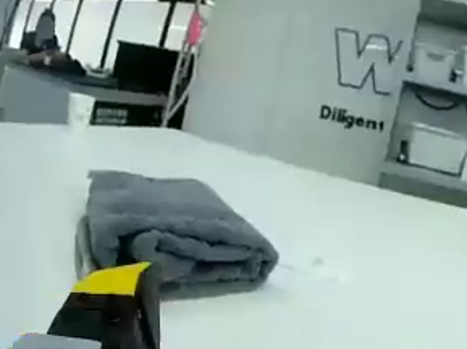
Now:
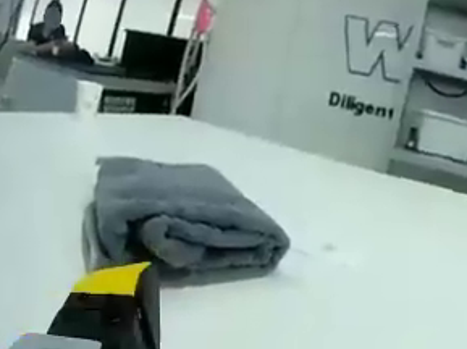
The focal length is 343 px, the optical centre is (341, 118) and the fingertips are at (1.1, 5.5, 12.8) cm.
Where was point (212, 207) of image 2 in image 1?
[201, 222]
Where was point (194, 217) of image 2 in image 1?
[184, 232]
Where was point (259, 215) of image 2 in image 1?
[247, 230]
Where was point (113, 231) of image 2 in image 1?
[106, 246]
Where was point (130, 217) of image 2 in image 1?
[122, 232]
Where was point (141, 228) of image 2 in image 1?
[132, 243]
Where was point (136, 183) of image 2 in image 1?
[127, 197]
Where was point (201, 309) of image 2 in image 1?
[193, 320]
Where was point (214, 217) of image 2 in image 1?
[203, 232]
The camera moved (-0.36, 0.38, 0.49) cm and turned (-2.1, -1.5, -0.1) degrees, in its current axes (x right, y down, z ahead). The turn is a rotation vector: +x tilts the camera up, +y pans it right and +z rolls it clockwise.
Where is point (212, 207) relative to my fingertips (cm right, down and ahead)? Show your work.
Same point in image 1: (201, 222)
Lens distortion: too large to triangulate
Estimated depth ≈ 26.1 cm
Right of the camera ≈ -10.6 cm
Down from the camera ≈ 7.3 cm
From the fingertips = (right, down, depth) - fingertips = (-10.6, 7.3, 26.1) - (1.1, 5.5, 12.8) = (-11.7, 1.8, 13.3) cm
Would closing now pinch that exact spot? no
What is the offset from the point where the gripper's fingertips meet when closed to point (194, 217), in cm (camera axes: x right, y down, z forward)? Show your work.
Same point in image 1: (184, 232)
Lens distortion: too large to triangulate
Estimated depth ≈ 24.1 cm
Right of the camera ≈ -11.3 cm
Down from the camera ≈ 7.6 cm
From the fingertips = (right, down, depth) - fingertips = (-11.3, 7.6, 24.1) - (1.1, 5.5, 12.8) = (-12.4, 2.1, 11.3) cm
Would closing now pinch that exact spot? no
